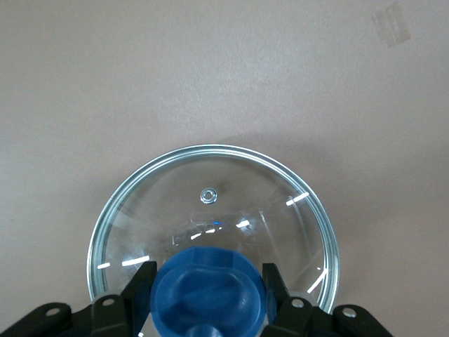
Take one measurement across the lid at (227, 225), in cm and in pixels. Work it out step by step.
Physical span ≈ 16.2 cm
Opposite edges: (98, 218), (332, 231)
Span in the image = √((332 - 98)² + (231 - 218)²) = 234 px
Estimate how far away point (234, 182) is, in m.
0.21
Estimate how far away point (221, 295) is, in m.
0.14
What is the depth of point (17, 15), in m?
0.20
